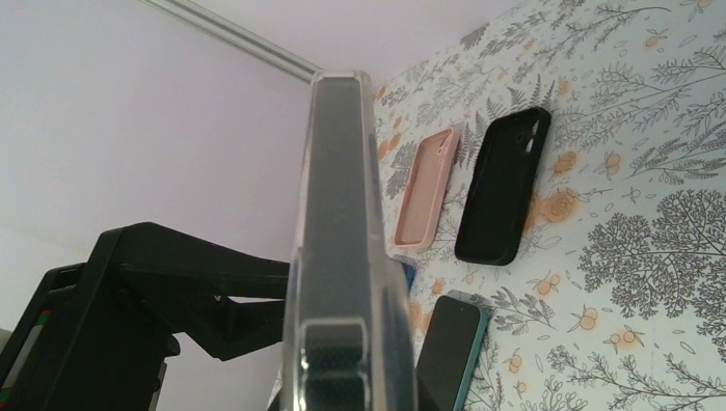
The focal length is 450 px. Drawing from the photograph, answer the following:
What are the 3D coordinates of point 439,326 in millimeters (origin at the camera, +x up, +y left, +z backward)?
(-115, -73, -423)

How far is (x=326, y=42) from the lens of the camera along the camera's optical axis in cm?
76.8

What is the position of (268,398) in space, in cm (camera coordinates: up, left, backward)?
(-36.6, 18.0, -82.8)

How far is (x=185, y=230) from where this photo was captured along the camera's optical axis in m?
0.77

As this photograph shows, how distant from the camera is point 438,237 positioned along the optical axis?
0.50 meters

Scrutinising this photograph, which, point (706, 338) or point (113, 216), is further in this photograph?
point (113, 216)

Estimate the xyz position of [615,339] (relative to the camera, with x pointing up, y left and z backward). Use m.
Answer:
(-0.085, -0.160, -0.283)

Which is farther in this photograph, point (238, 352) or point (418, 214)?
point (418, 214)

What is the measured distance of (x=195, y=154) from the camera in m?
0.79

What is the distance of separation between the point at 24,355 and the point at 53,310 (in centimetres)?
1.4

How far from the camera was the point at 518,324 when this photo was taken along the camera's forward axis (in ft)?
1.16

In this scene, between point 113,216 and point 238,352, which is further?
point 113,216

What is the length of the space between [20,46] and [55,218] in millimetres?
273

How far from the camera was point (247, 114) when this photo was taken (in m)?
0.83

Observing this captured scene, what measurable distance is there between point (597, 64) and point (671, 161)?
0.13m

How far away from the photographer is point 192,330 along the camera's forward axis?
0.16 meters

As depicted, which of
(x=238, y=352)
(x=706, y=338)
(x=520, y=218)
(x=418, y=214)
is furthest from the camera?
(x=418, y=214)

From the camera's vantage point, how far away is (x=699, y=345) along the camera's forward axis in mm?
243

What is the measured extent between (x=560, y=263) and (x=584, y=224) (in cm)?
3.4

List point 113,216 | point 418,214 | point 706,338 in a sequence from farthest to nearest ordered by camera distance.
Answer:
point 113,216
point 418,214
point 706,338

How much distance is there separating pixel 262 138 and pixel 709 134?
2.271 feet

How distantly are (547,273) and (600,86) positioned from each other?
0.16 meters

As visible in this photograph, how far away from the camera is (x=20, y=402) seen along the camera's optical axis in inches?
4.23
